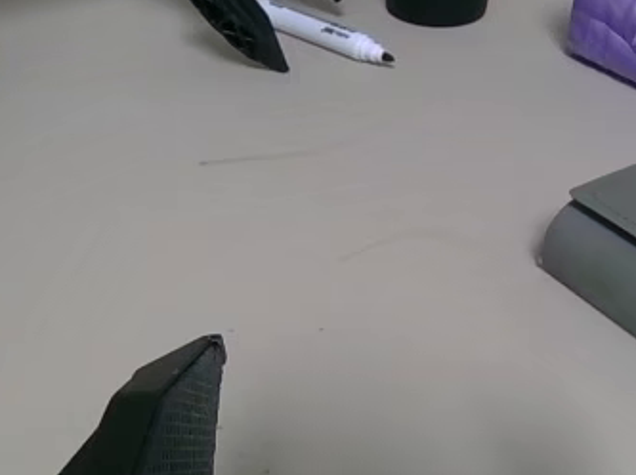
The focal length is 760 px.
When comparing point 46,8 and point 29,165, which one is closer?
point 29,165

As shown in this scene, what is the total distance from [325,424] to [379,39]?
0.908ft

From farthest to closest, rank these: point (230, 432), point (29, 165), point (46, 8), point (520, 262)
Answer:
point (46, 8) → point (29, 165) → point (520, 262) → point (230, 432)

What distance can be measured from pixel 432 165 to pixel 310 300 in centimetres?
10.1

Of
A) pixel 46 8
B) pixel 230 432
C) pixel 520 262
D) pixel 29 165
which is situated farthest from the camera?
pixel 46 8

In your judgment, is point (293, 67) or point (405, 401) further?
point (293, 67)

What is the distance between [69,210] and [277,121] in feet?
0.349

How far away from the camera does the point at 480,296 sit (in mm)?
260

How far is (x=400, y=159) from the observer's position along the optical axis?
1.096 feet

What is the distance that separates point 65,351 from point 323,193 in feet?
0.398

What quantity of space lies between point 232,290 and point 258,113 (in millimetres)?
129

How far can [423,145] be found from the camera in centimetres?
34.3

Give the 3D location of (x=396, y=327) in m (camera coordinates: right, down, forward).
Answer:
(0.027, 0.030, 0.250)

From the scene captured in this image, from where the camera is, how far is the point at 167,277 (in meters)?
0.275

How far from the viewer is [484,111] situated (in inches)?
14.46

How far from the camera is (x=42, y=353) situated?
0.808 feet

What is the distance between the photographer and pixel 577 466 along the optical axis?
7.93 inches

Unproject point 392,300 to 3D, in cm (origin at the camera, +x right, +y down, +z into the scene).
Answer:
(2.6, 2.2, 26.1)

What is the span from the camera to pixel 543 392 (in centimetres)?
22.4

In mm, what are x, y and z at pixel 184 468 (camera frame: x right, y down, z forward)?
(-19, 33, 106)

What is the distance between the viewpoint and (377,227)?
294mm

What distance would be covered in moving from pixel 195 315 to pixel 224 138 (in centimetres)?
11.9

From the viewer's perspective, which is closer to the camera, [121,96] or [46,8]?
[121,96]
